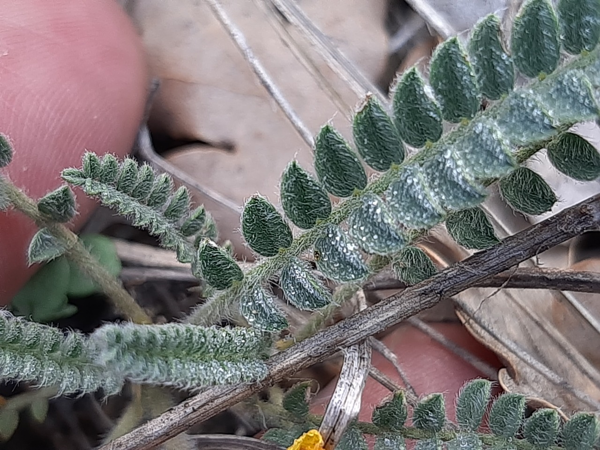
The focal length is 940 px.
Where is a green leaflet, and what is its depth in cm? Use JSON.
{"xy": [453, 81], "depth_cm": 5.8}
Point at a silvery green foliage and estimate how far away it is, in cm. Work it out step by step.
Pixel: (180, 353)
Endpoints: (89, 347), (261, 358)
Size in the image = sqrt((261 - 89)**2 + (358 - 347)**2) = 172 px
Real size ~ 1.1 cm
Distance = focal length * real size / size in the image = 940 * 1.1 / 172 = 6.0 cm
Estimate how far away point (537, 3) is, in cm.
5.6
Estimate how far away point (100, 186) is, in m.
0.071
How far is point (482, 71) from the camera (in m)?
0.058
